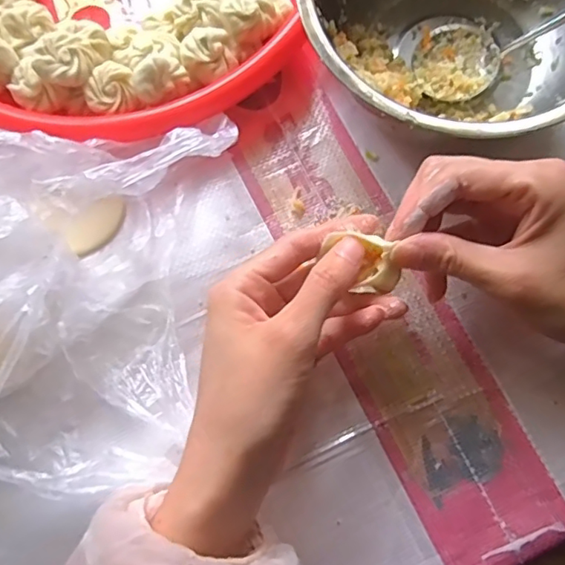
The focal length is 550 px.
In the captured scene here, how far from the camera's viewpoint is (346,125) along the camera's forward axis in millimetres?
350

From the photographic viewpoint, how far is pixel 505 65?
35.2 cm

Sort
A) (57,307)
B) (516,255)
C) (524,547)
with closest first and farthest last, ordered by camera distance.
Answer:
(516,255), (524,547), (57,307)

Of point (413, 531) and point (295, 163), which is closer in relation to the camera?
point (413, 531)

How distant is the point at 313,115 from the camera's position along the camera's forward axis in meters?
0.354

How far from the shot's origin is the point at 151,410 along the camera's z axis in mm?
297

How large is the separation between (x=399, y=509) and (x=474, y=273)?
13.7 cm

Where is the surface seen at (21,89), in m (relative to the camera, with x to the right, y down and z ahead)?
(-0.153, -0.114, 0.340)

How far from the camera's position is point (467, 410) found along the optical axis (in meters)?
0.298

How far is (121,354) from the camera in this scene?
0.324 meters

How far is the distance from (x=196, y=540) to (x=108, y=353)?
0.133 metres

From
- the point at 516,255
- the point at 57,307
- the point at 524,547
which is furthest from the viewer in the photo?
the point at 57,307

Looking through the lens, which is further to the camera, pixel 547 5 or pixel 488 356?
pixel 547 5

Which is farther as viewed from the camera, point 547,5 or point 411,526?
point 547,5

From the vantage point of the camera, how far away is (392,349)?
310 millimetres

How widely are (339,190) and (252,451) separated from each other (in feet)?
0.569

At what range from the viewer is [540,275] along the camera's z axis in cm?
23.6

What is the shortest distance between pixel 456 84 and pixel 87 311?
26.1cm

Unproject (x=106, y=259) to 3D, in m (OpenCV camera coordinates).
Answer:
(-0.105, -0.014, 0.341)

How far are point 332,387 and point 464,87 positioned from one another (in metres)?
0.204

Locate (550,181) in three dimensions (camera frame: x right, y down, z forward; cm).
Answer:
(11.7, -4.4, 23.2)

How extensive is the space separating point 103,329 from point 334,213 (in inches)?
5.95

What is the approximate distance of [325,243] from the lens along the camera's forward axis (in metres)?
0.274
